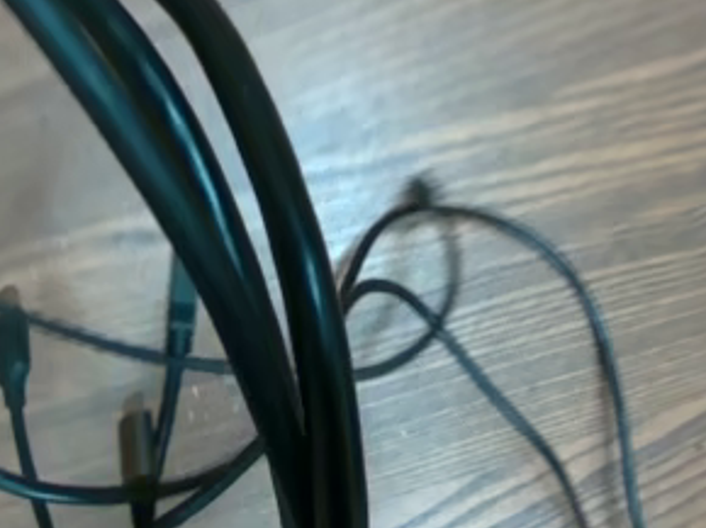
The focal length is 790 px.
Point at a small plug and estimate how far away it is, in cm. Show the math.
Location: (8, 339)
Opposite edges: (3, 291), (13, 407)
Apparent size = sqrt((13 - 3)**2 + (407 - 291)**2) = 116 px
Real size ~ 5.2 cm
Depth = focal length * real size / apparent size = 790 * 5.2 / 116 = 35.4 cm
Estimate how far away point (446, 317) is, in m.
0.372
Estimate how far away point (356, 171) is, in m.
0.366
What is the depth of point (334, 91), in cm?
36.4
